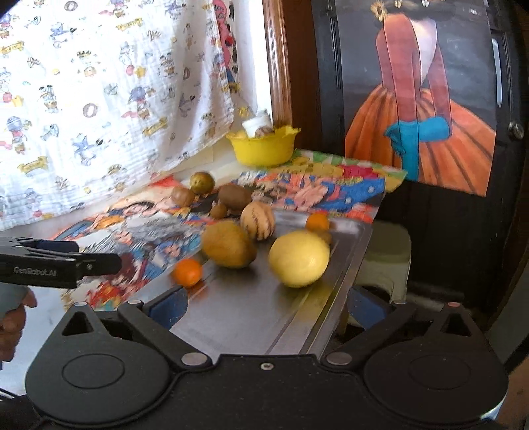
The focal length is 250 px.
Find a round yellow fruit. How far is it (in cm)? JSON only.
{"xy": [298, 257], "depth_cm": 23.2}
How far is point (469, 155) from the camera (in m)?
0.616
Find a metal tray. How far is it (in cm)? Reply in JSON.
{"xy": [243, 311], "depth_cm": 23.0}
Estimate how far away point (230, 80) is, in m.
0.675
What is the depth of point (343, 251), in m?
0.296
